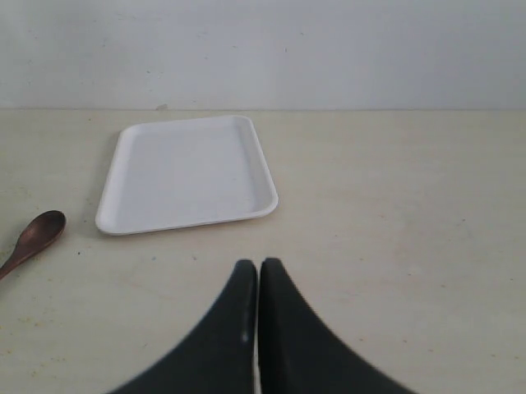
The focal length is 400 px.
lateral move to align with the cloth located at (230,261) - No cloth in view.
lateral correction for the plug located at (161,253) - No plug visible.
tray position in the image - (190,172)
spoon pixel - (37,234)
